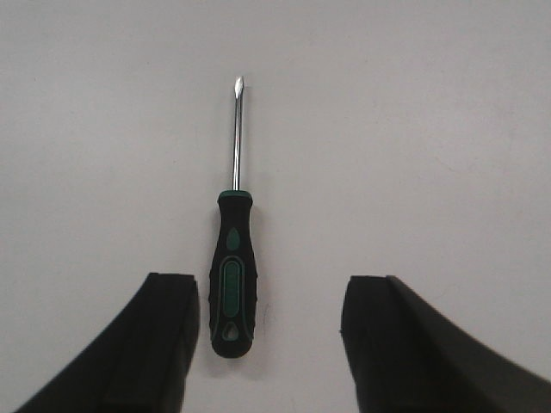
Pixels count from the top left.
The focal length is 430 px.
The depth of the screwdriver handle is 10.5 in.
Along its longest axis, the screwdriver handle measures 4.2 in.
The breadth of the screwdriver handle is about 1.2 in.
